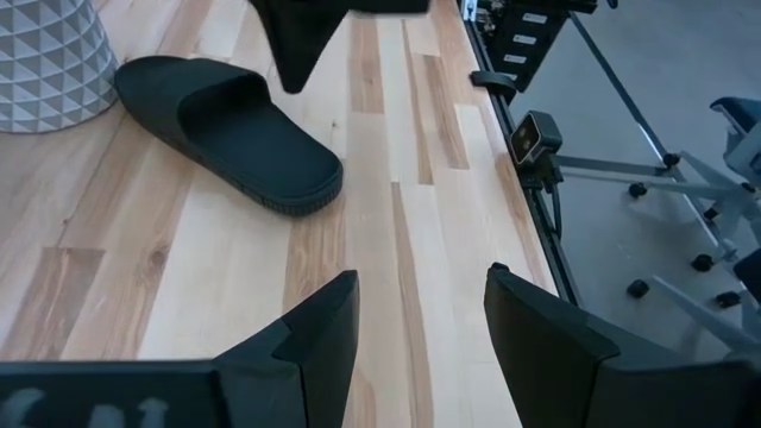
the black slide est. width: 4 inches
